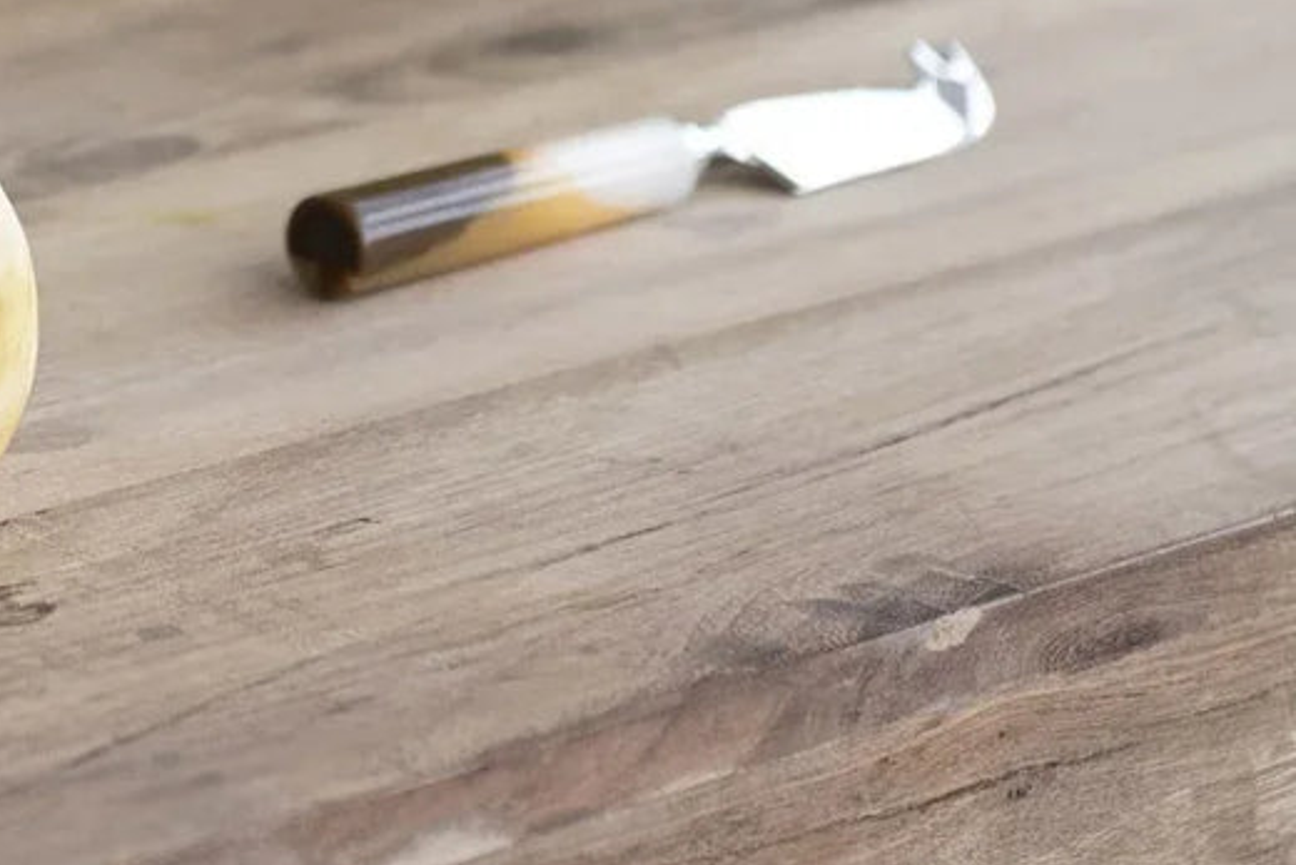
[INFO] the cheese knife camera range: 100.4cm.
